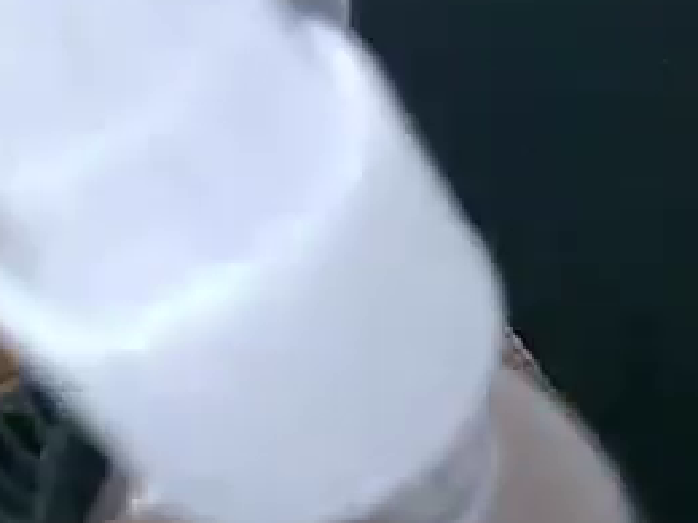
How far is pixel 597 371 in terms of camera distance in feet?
0.768

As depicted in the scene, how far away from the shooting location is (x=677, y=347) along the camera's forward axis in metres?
0.239

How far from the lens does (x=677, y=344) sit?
239mm

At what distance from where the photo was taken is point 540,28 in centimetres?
30.2

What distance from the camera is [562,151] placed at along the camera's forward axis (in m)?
0.272

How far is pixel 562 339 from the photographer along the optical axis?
239 millimetres
